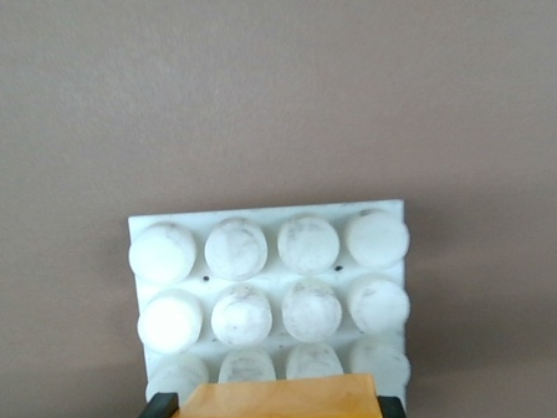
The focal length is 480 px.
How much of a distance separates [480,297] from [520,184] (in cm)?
6.2

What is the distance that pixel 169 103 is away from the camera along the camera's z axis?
0.22 meters

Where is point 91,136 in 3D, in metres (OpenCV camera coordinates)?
(-0.083, -0.032, 0.222)

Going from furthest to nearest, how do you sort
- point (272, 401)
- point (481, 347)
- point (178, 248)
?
point (481, 347), point (178, 248), point (272, 401)

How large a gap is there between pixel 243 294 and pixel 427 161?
109mm

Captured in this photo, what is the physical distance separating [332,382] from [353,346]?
0.08 metres

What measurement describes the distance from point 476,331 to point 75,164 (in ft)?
0.70

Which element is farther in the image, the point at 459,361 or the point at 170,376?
the point at 459,361

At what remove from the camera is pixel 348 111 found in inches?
8.97

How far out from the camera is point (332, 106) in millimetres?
227

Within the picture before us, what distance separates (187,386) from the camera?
0.22 m

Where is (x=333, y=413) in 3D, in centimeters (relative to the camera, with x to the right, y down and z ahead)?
(1.6, 5.7, 13.1)

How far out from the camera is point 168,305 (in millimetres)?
217

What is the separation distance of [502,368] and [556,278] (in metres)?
0.06

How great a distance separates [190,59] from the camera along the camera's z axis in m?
0.22

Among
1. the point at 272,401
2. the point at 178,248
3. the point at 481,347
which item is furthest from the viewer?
the point at 481,347

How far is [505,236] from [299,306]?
0.370 feet

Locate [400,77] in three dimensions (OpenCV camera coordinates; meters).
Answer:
(0.058, -0.062, 0.227)

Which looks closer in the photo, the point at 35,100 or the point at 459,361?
the point at 35,100

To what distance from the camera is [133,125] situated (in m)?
0.22

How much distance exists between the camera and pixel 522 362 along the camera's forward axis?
250mm

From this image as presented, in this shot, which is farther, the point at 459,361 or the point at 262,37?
the point at 459,361

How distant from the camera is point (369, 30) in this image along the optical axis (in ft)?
0.73
